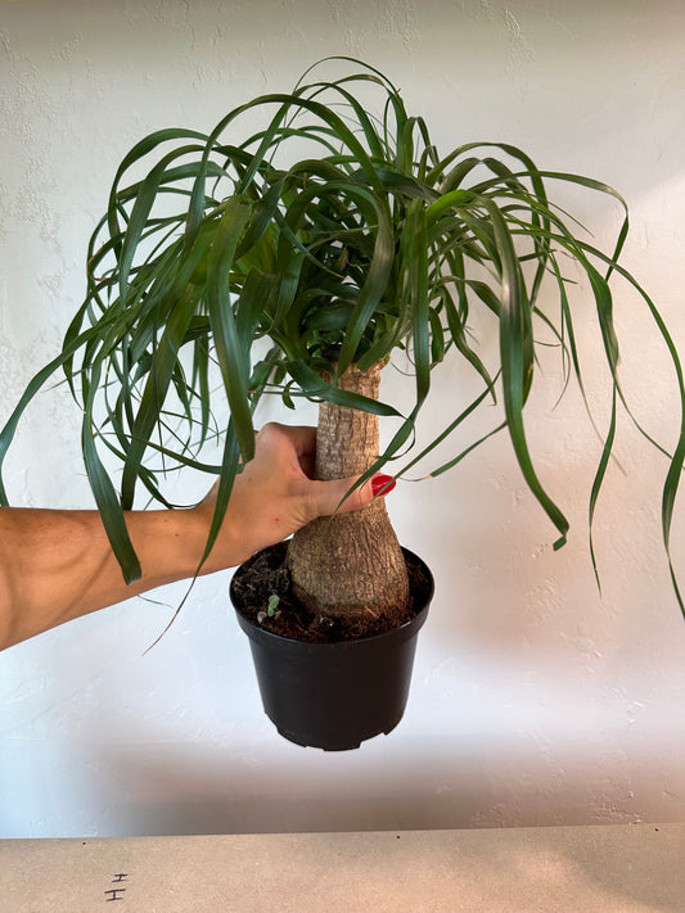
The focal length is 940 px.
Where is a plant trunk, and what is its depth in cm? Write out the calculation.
Pixel: (355, 537)
Endpoints: (350, 367), (350, 614)
Apparent size = 614 - 367 = 247 px
Real size: about 20.0 cm
Depth = focal length * real size / apparent size = 940 * 20.0 / 247 = 76.1 cm
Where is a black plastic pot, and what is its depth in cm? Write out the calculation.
Pixel: (336, 681)
Endpoints: (264, 699), (413, 658)
Apparent size = sqrt((413 - 264)^2 + (699 - 658)^2) = 155 px
Real size: about 12.8 cm
Depth = focal length * real size / apparent size = 940 * 12.8 / 155 = 77.6 cm
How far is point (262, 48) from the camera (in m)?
0.856
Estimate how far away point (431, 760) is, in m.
1.084
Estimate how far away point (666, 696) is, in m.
1.031
